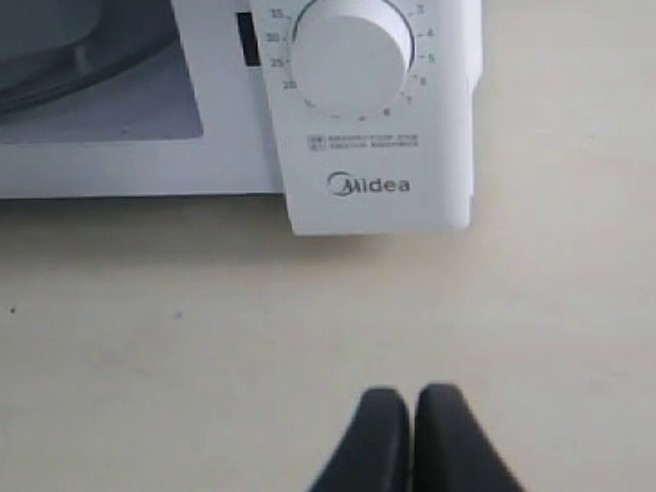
Would you say the surface at (404, 305) or the dial panel located at (352, 54) is farther from the camera?
the surface at (404, 305)
What is the direct line distance between the dial panel located at (352, 54) and the surface at (141, 431)? Roughly is fine.
~16 cm
Quick sanity check: the surface at (586, 105) more than 91 cm out from the camera? True or false?
false
Say the depth of the surface at (428, 453). Roughly is fine.
~10 cm
Farther one, the surface at (545, 420) or the surface at (154, 289)?
the surface at (154, 289)
I'd like to know which is nearer the camera: the surface at (20, 168) or the surface at (141, 431).
the surface at (141, 431)
